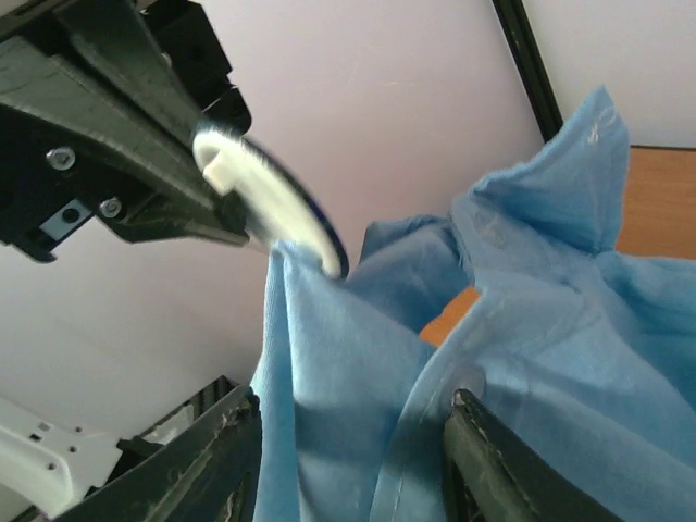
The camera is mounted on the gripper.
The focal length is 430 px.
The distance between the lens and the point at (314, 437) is 98 millimetres.
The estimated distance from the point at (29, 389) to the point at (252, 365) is 329 millimetres.
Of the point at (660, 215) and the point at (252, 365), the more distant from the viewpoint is the point at (252, 365).
